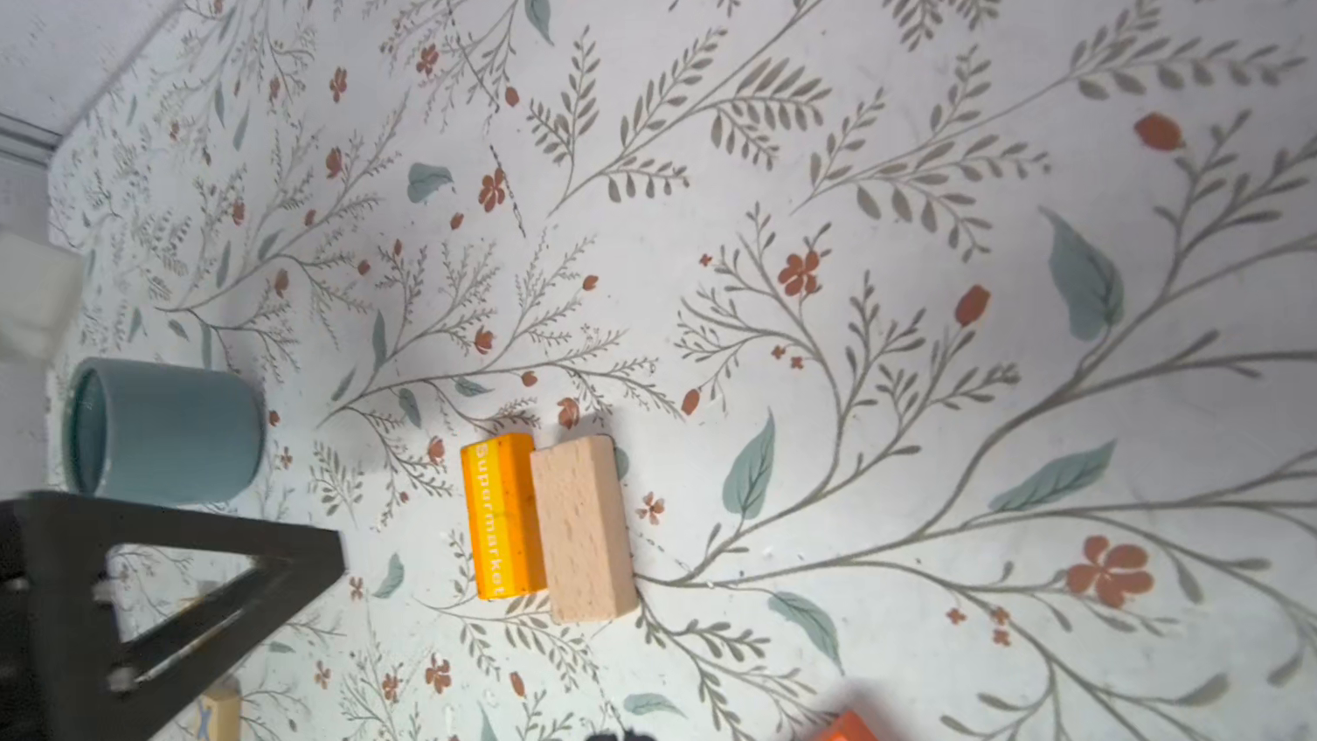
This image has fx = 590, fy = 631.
Operator: If the robot picked up the teal cup, which horizontal direction would it need to carry it to reach the plain natural wood block at [578, 496]?
Robot: right
Operator: Is the teal cup supposed to come closer to the camera or go farther from the camera to get to the plain natural wood block at [578, 496]?
Robot: closer
Operator: The plain natural wood block at [578, 496] wider than 10mm? (yes/no)
Robot: yes
